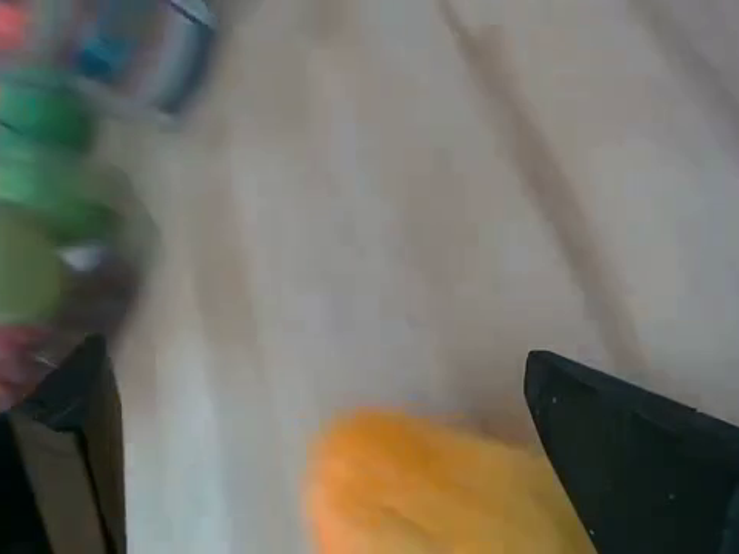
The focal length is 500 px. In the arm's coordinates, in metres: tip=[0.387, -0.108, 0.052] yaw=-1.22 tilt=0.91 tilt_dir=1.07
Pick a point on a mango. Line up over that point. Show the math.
Mango: at (431, 485)
Where the gripper would land: (494, 385)
Error right in the picture: about -0.013 m
Error up in the picture: about -0.028 m
Picture right, in the arm's axes = (cos(yaw), sin(yaw)) = (cos(-1.22), sin(-1.22)) = (0.344, -0.939)
Picture up, in the arm's axes = (-sin(yaw), cos(yaw)) = (0.939, 0.344)
Move = error right * picture right + error up * picture up = -0.013 * (0.344, -0.939) + (-0.028) * (0.939, 0.344) = (-0.031, 0.003) m
New position = tip + move = (0.387, -0.108) + (-0.031, 0.003) = (0.356, -0.105) m
Length of the move = sqrt((-0.031)^2 + 0.003^2) = 0.031 m
Already lined up (within 0.02 m)? 0.031 >= 0.02, so no
